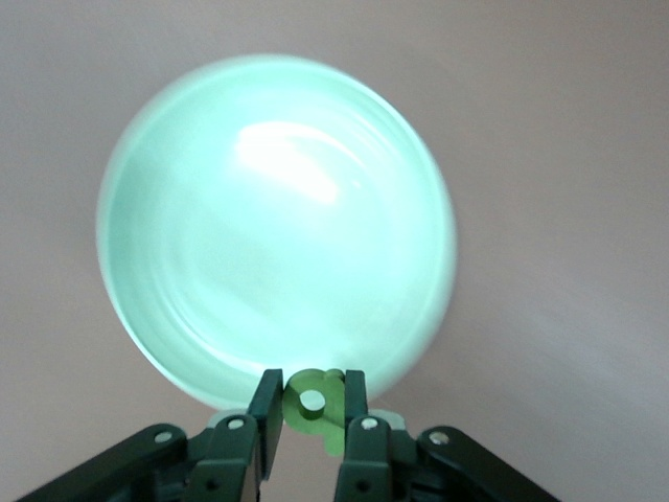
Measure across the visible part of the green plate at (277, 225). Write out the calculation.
Actual size: about 20.1 cm
Opposite edges: (97, 243), (452, 216)
Size in the image = sqrt((452 - 97)^2 + (243 - 216)^2) = 356 px
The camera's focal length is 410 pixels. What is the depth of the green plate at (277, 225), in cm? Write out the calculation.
Depth = focal length * actual size / size in the image = 410 * 20.1 / 356 = 23.1 cm
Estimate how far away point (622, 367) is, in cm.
23.5
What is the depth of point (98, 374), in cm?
26.8
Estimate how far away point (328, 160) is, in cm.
23.9
